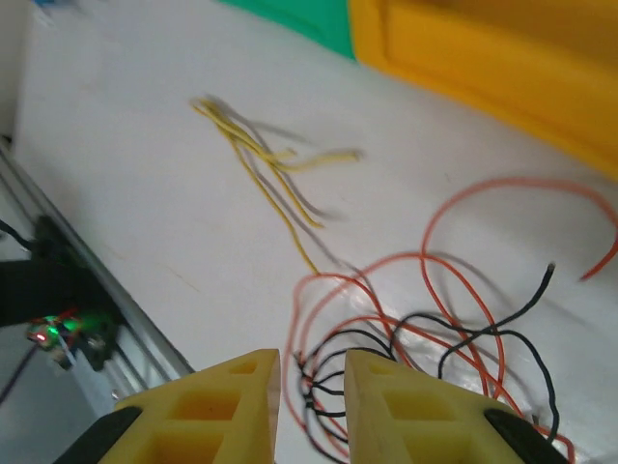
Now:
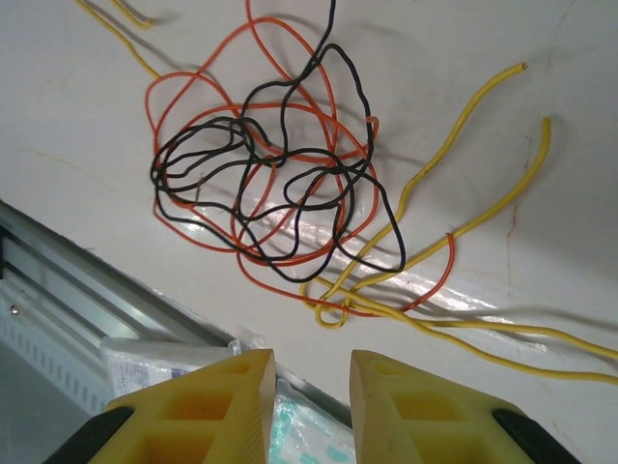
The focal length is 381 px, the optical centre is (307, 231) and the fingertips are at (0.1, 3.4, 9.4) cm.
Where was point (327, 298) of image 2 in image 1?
out of view
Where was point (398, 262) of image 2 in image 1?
out of view
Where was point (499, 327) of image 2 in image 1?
out of view
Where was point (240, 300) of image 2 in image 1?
out of view
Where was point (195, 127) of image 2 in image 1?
[344, 332]
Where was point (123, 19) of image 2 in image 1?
[290, 204]
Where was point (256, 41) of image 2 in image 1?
[422, 271]
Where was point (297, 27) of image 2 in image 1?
[469, 276]
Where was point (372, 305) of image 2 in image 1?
out of view
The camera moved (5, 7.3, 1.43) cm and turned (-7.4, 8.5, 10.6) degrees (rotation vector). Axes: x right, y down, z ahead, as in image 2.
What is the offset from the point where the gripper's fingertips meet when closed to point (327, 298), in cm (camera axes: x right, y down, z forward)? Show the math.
Match in image 1: out of view, so can't triangulate
Depth by eye ≈ 17.2 cm
Right of the camera = (x - centre x) × depth / focal length = (327 - 307) × 17.2 / 381 = 0.9 cm
Down from the camera = (y - centre y) × depth / focal length = (298 - 231) × 17.2 / 381 = 3.0 cm
From the fingertips = (right, down, depth) - fingertips = (0.9, 3.0, 17.2) - (0.1, 3.4, 9.4) = (0.8, -0.4, 7.8) cm
Between the fingers? no
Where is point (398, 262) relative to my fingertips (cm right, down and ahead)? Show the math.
Match in image 1: out of view, so can't triangulate
Depth by eye ≈ 16.3 cm
Right of the camera = (x - centre x) × depth / focal length = (398 - 307) × 16.3 / 381 = 3.9 cm
Down from the camera = (y - centre y) × depth / focal length = (262 - 231) × 16.3 / 381 = 1.3 cm
From the fingertips = (right, down, depth) - fingertips = (3.9, 1.3, 16.3) - (0.1, 3.4, 9.4) = (3.8, -2.1, 6.9) cm
Between the fingers? no
